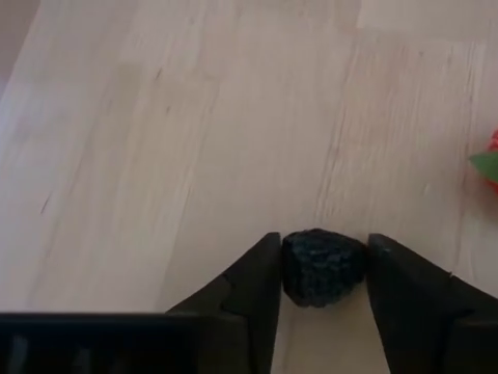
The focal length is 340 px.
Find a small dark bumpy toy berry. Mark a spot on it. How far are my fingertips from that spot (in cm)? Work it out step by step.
Where the fingertips would meet: at (315, 249), depth: about 11.0 cm
Small dark bumpy toy berry: at (323, 267), depth: about 8.6 cm
Ahead = object depth - fingertip depth = 8.6 - 11.0 = -2.4 cm
Right of the fingertips: about 0.0 cm
Down from the fingertips: about 0.1 cm
Total distance = sqrt(ahead^2 + right^2 + down^2) = sqrt((-2.4)^2 + 0.0^2 + 0.1^2) = 2.4 cm
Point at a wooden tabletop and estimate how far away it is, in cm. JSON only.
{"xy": [157, 124], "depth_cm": 11.7}
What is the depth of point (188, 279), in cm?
10.5
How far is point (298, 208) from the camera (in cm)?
10.5
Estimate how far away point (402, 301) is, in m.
0.064
